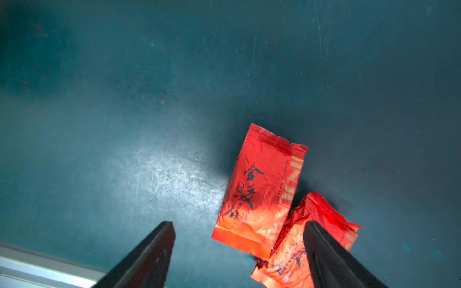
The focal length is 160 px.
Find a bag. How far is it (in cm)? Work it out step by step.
Position in the image: (260, 193)
Edge pixels: (240, 250), (279, 137)
Size in pixels = √((279 - 240)² + (250 - 137)²) = 120 px
True size ≈ 9.7 cm
Depth = focal length × true size / size in pixels = 160 × 9.7 / 120 = 12.9 cm
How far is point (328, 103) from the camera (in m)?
0.16
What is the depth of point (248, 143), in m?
0.14
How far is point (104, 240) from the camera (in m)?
0.17
